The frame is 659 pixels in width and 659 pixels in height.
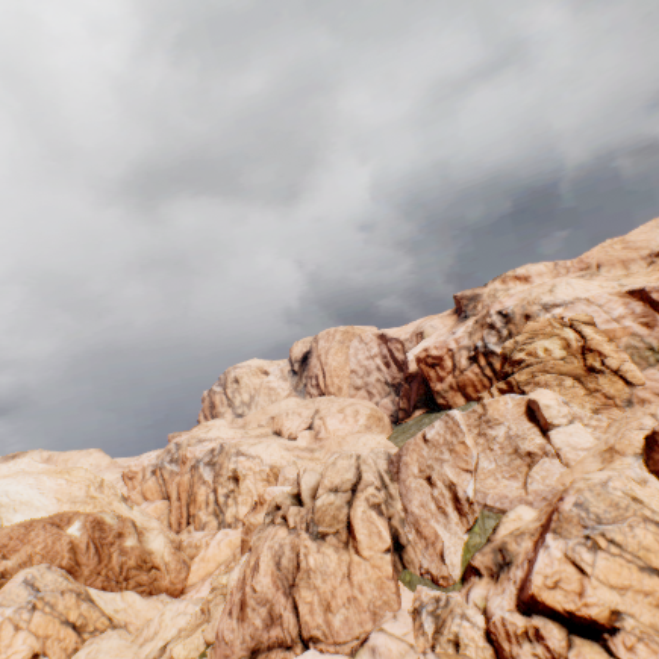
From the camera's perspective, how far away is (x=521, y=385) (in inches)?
1210

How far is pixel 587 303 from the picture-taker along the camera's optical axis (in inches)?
1264

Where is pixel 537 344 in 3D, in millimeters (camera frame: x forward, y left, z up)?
(30644, -12985, -989)

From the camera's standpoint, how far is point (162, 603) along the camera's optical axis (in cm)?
4768

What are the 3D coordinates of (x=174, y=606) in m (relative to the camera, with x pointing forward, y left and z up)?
(37.60, 11.99, -21.51)

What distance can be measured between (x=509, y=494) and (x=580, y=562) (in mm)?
7568

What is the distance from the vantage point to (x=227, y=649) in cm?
2712

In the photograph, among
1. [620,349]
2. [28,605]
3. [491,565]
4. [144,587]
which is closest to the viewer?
[491,565]

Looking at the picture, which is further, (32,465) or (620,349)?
(32,465)

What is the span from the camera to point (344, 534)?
27308mm

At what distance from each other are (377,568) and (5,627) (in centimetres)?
2946

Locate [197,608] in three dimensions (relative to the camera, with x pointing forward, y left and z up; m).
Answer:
(37.29, 10.14, -21.43)

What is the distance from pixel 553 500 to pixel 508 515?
2.28 meters

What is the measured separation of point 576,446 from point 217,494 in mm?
57757

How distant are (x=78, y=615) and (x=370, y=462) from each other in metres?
28.6

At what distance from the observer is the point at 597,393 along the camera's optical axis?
28.7 meters

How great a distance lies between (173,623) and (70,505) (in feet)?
84.9

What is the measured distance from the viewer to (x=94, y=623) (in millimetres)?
39626

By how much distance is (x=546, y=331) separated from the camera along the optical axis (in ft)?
103

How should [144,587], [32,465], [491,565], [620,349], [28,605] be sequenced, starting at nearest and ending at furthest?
[491,565]
[620,349]
[28,605]
[144,587]
[32,465]

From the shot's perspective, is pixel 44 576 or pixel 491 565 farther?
pixel 44 576

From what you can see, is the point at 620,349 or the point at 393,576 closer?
the point at 393,576

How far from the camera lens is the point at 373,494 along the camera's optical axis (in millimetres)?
27026
